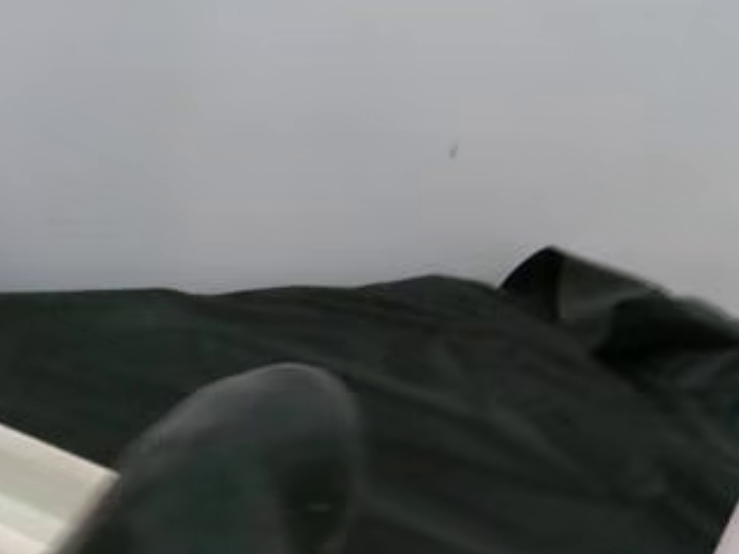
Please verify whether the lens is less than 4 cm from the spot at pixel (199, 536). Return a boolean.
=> false
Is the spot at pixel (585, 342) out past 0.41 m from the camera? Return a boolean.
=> true
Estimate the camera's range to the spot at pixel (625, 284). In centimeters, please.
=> approx. 74.0 cm
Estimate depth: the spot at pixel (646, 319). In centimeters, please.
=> approx. 71.0 cm
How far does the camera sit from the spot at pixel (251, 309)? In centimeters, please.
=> approx. 63.3 cm
